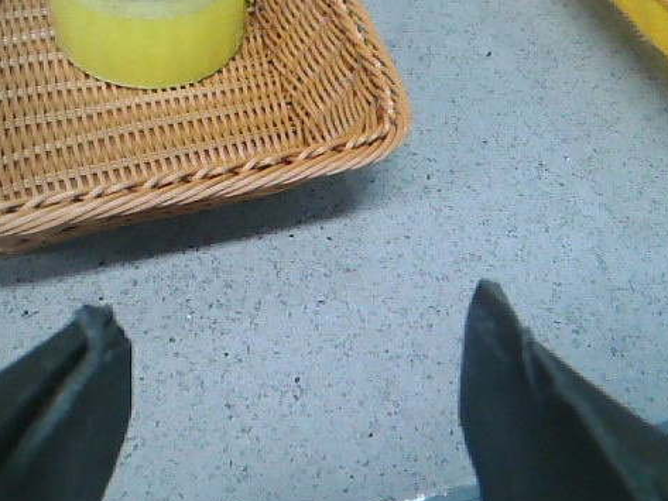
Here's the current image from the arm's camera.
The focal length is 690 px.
I'd like the distance from the camera to point (71, 7). In centimeters, please. Just the number.
34.2
Which has the larger distance to the camera, point (161, 445) or point (247, 144)?
point (247, 144)
Which has the larger depth value, point (338, 243) or point (432, 439)?
point (338, 243)
Checking: how far is point (84, 154) from my camera right now? In centimeters, please. Just the number.
35.2
how far away is point (222, 133) from the camera in this shot
In centimeters, please. Just the number.
37.0
What distance separates point (432, 439) from point (71, 7)? In centimeters, please. Just the number.
27.2
